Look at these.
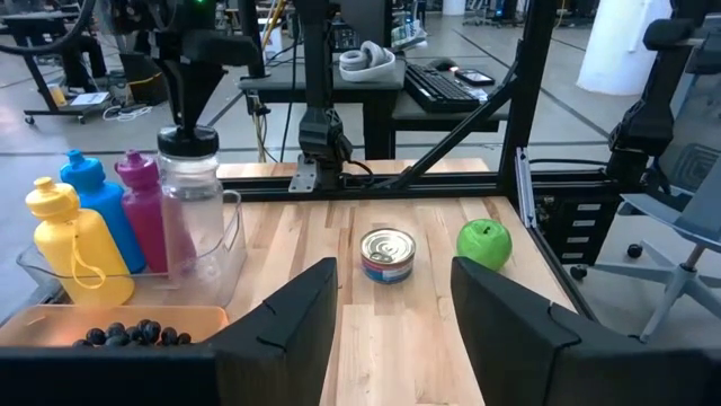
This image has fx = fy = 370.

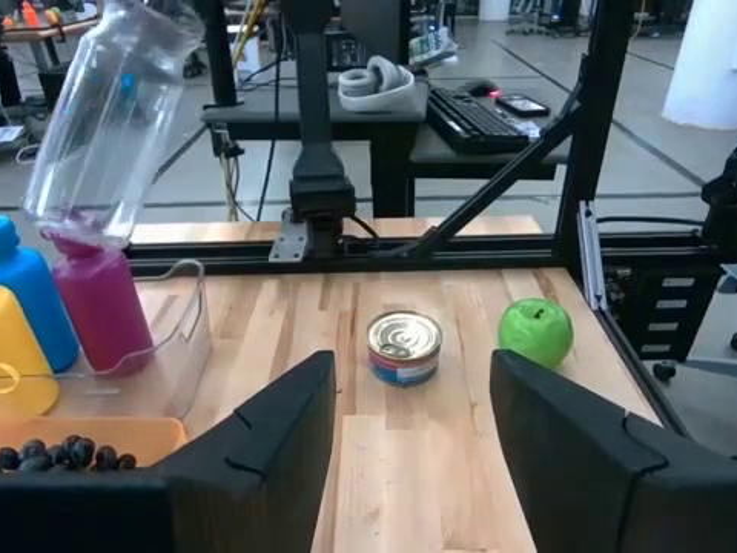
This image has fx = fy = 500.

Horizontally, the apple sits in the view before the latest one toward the right.
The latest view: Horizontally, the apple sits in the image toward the right.
